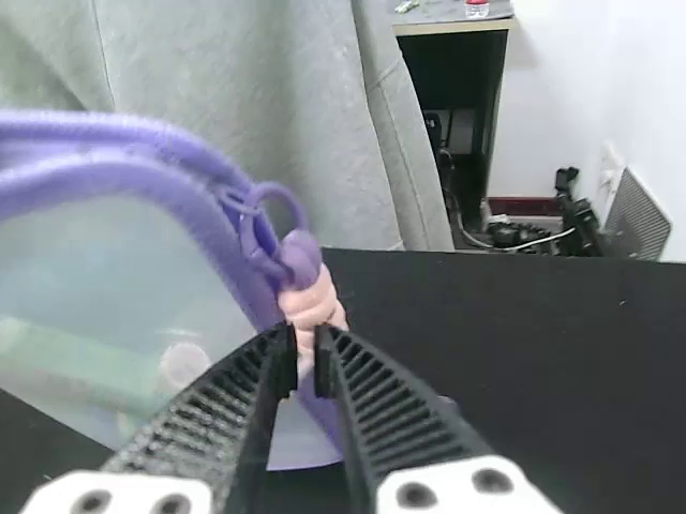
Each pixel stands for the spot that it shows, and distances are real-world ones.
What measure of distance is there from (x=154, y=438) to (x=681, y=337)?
33.5 centimetres

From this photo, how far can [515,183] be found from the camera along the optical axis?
68.13 inches

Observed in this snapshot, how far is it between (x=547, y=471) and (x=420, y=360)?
0.092 metres

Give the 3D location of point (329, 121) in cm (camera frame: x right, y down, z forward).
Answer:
(-0.8, -13.9, 51.8)

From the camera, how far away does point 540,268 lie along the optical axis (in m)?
0.370

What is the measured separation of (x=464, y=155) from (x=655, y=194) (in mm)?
703

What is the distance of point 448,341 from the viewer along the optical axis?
320 mm

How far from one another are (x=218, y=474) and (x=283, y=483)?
194 millimetres

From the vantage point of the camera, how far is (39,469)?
0.271 meters

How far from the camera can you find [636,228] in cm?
124.5

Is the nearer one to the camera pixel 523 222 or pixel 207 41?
pixel 207 41

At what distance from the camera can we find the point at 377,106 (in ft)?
1.756

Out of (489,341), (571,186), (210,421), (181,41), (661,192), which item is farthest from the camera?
(571,186)

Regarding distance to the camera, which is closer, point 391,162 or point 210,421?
point 210,421

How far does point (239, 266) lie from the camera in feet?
0.451

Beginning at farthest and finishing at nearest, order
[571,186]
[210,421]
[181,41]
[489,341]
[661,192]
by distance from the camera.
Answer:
[571,186]
[661,192]
[181,41]
[489,341]
[210,421]

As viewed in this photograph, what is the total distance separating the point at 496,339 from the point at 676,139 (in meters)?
1.008

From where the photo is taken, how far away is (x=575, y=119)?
1527 millimetres

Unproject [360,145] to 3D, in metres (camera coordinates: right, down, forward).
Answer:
(0.026, -0.115, 0.525)

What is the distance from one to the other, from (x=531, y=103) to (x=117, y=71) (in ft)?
4.554

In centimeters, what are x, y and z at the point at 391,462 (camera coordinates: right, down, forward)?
(1.0, 3.7, 8.6)

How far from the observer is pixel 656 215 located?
45.06 inches

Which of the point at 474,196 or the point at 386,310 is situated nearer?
the point at 386,310
